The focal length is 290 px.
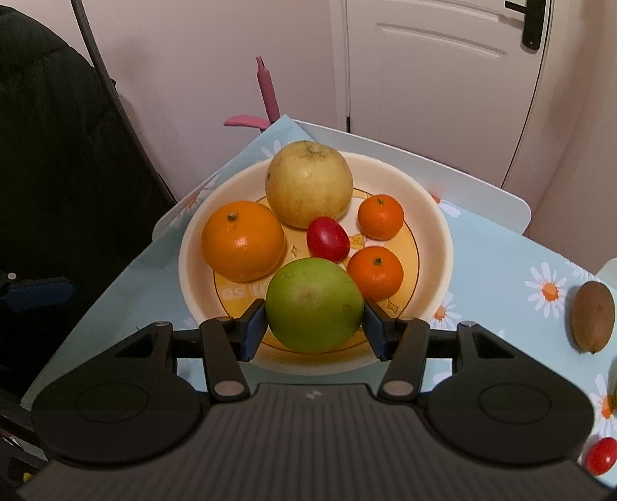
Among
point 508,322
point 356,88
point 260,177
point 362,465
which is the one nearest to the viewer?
point 362,465

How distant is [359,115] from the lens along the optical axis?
1220mm

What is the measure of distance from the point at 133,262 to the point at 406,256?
227 mm

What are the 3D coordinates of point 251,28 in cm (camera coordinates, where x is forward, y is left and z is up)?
(67.7, 18.4, 64.4)

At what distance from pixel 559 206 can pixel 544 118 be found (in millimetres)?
318

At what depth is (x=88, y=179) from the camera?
38.1cm

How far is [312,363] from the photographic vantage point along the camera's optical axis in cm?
14.8

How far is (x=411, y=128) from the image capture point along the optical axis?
1110 mm

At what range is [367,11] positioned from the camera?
2.674 feet

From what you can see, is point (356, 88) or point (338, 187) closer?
point (338, 187)

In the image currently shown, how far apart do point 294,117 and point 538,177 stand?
102.5 cm

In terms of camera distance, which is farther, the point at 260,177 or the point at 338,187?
the point at 260,177

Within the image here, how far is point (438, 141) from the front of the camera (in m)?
1.075

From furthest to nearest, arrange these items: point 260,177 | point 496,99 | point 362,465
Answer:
point 496,99 → point 260,177 → point 362,465

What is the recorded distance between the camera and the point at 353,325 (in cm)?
12.5

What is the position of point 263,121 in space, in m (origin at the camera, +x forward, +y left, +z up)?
(0.477, 0.088, 0.216)

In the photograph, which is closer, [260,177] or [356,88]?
[260,177]

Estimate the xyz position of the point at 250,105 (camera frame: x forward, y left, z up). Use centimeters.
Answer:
(84.0, 20.2, 44.4)

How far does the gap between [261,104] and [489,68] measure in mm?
812

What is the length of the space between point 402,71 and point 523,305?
1.053m

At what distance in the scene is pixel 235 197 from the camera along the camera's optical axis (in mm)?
254

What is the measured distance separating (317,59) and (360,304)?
1139mm

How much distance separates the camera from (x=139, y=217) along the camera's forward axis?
1.638 feet
